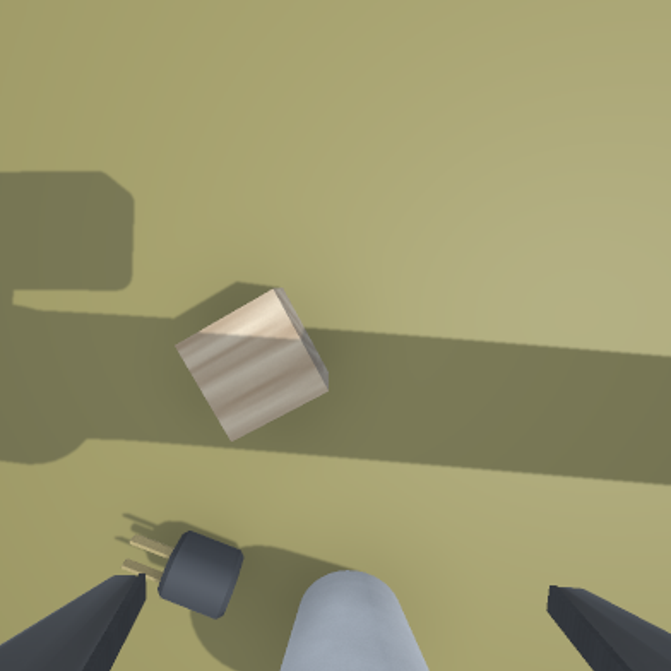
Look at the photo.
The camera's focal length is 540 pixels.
Relative to where the hand is now, is the plug at (192,572) left or right? Return JSON.
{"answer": "left"}

Check the distance from my fingertips to the block at (255,363). Report lengths in cm. Round it. Return JSON.
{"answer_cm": 10}

How far are the pincers' tips from the point at (326,305) in cm? Round it. Return JSON.
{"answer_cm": 14}

how far ahead of the gripper tips is the plug at (192,572) along its axis
Report lengths in cm. Round it. Return JSON.
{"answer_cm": 10}

